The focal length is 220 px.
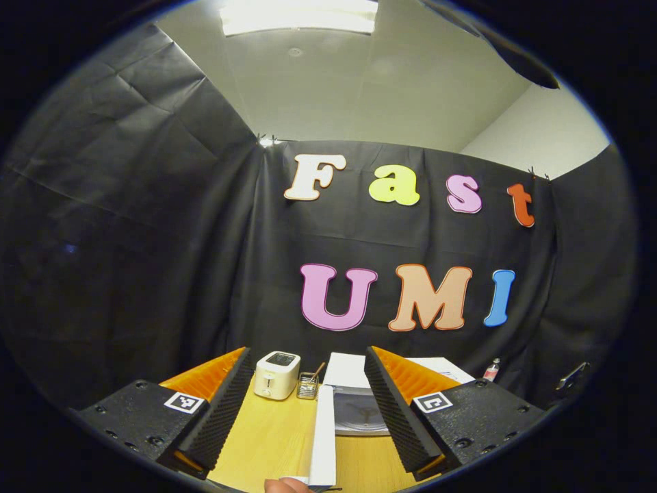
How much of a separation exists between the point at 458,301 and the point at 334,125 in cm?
232.7

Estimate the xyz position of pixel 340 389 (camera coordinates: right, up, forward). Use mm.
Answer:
(34, -352, 380)

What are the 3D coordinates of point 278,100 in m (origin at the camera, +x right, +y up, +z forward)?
(-0.465, 1.687, 1.707)

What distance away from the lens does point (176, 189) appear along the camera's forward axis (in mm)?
542

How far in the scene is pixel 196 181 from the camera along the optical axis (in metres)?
0.623

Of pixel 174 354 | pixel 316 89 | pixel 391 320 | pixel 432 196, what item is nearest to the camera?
pixel 174 354

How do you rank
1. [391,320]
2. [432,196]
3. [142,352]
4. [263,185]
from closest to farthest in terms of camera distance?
1. [142,352]
2. [391,320]
3. [432,196]
4. [263,185]

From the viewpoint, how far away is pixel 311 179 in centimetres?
102.4

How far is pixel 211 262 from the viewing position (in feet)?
2.542

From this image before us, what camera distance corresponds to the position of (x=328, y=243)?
0.912 meters

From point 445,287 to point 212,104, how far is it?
1.230 metres

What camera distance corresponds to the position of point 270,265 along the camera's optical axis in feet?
2.991

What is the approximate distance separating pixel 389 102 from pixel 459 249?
188.3cm

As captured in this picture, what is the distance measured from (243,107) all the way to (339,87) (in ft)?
3.446

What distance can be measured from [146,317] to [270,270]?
1.827ft

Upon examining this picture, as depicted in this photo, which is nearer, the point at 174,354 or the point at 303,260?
the point at 174,354

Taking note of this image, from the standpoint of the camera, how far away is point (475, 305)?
2.463 ft

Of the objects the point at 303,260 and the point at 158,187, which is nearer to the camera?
the point at 158,187

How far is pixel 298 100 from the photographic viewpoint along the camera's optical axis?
1726 mm

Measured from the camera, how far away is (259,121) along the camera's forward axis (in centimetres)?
206.7

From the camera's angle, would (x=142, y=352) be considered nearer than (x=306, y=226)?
Yes

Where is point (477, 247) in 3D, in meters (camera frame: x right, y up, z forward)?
(0.651, -0.002, 0.796)

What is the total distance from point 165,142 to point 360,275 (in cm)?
87.2
